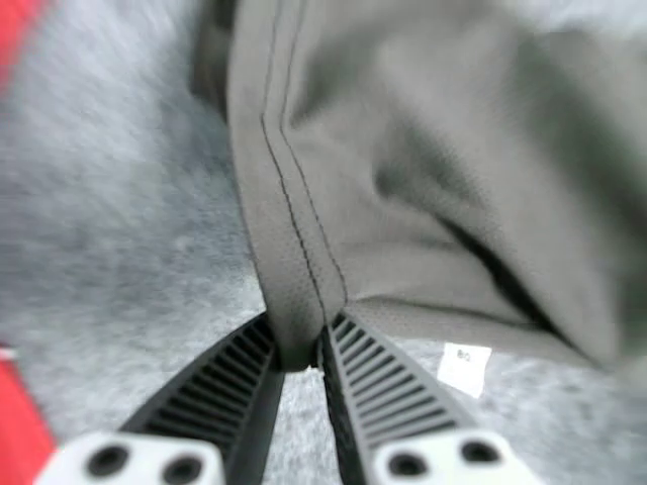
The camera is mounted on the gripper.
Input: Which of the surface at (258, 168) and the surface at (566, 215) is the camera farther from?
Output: The surface at (566, 215) sits farther back.
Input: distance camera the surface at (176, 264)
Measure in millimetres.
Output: Its depth is about 167 mm.
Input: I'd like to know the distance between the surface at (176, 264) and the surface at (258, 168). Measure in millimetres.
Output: About 54 mm, straight-line.
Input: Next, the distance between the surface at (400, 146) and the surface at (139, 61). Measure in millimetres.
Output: It comes to 96 mm.
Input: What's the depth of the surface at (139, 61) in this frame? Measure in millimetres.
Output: Close to 162 mm.
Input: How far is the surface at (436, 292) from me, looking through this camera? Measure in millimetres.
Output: 156 mm.
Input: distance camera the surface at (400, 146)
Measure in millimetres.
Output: I'd estimate 150 mm.
